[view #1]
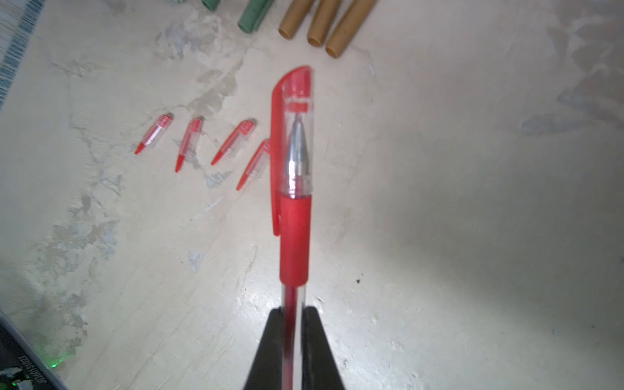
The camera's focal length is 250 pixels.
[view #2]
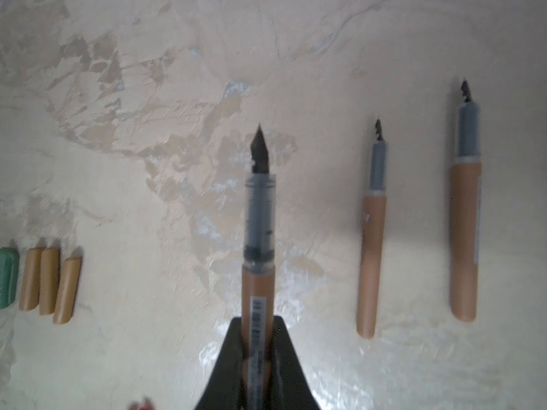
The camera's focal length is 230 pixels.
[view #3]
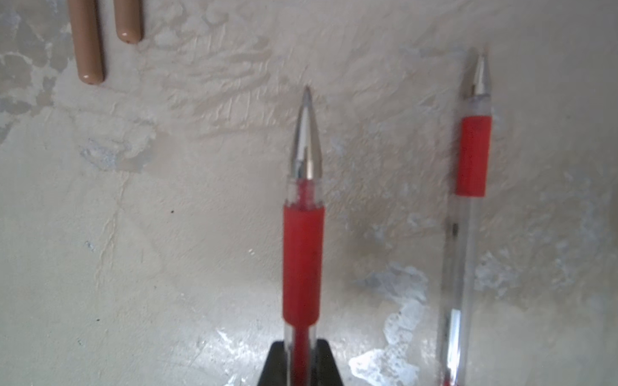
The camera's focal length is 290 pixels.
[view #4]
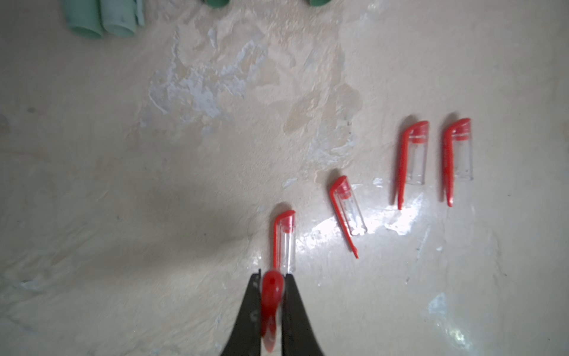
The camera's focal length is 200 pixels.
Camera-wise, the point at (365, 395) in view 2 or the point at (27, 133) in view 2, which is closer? The point at (365, 395) in view 2
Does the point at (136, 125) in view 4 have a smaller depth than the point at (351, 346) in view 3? Yes
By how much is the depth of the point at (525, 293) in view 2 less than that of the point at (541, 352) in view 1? 31 mm
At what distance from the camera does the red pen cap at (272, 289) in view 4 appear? 75 mm
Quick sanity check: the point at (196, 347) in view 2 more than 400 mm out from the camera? No
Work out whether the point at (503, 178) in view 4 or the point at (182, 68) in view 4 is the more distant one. The point at (503, 178) in view 4
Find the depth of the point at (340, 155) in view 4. 123 mm
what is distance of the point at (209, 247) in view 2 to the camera 176 mm
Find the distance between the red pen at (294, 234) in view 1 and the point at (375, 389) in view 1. 162 mm
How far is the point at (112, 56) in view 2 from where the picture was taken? 199 mm
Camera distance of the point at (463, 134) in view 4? 122 mm
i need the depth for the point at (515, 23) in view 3 118 mm
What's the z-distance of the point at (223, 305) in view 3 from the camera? 143 mm
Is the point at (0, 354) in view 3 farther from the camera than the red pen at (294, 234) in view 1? Yes
